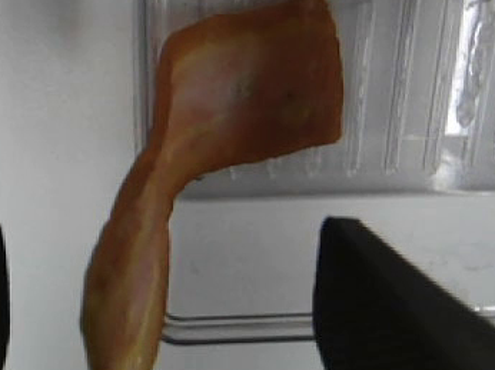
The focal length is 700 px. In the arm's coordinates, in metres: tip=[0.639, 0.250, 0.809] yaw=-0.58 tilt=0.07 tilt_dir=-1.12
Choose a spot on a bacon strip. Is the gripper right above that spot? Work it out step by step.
Bacon strip: at (233, 103)
Spot straight below the gripper: (156, 250)
Error right in the image: about 0.025 m
Error up in the image: about -0.002 m
Image right, in the arm's axes = (cos(yaw), sin(yaw)) = (cos(-0.58), sin(-0.58)) = (0.836, -0.548)
Image up, in the arm's axes = (-sin(yaw), cos(yaw)) = (0.548, 0.836)
Move = error right * image right + error up * image up = 0.025 * (0.836, -0.548) + (-0.002) * (0.548, 0.836) = (0.020, -0.015) m
Goal = tip + move = (0.639, 0.250) + (0.020, -0.015) = (0.659, 0.235) m
Distance to move = sqrt(0.020^2 + (-0.015)^2) = 0.025 m
Lined up (within 0.02 m)? 0.025 >= 0.02, so no
